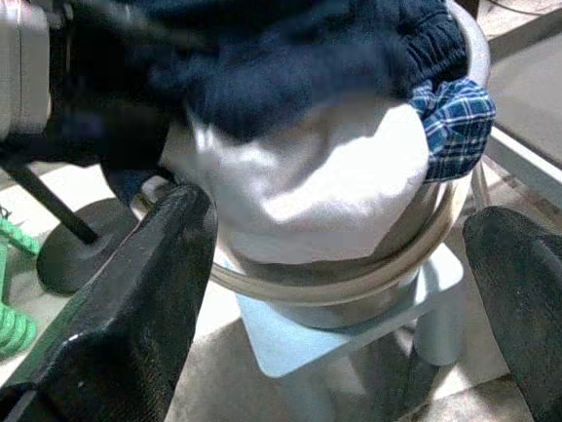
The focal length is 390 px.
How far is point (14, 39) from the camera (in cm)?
16.0
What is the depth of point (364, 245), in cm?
24.9
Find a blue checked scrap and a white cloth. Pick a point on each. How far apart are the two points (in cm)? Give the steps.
Blue checked scrap: at (458, 111), depth ≈ 24.5 cm
White cloth: at (315, 191), depth ≈ 22.8 cm
Offset in the image plane ≈ 10.3 cm
Depth offset = 24.5 - 22.8 = 1.7 cm
Total distance = sqrt(offset in the image plane^2 + depth offset^2) = sqrt(10.3^2 + 1.7^2) = 10.4 cm
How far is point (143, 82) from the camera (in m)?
0.210
